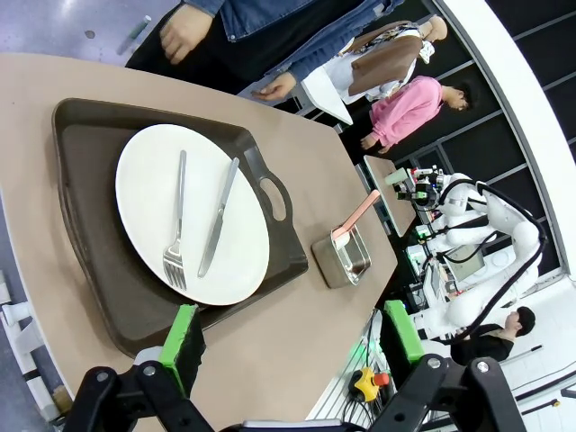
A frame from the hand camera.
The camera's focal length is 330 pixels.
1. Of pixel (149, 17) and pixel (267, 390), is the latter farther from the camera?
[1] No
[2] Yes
[1] No
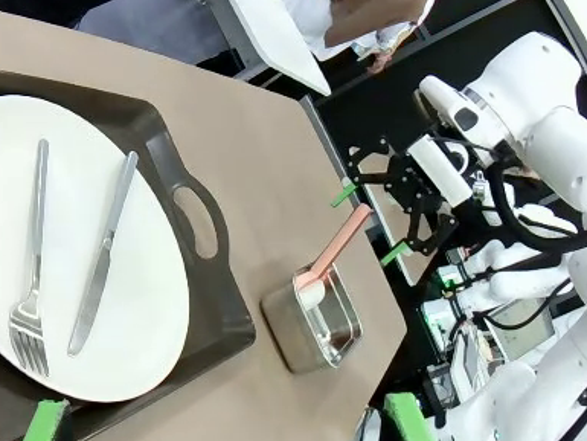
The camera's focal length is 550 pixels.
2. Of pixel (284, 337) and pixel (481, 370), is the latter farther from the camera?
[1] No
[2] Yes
[2] Yes
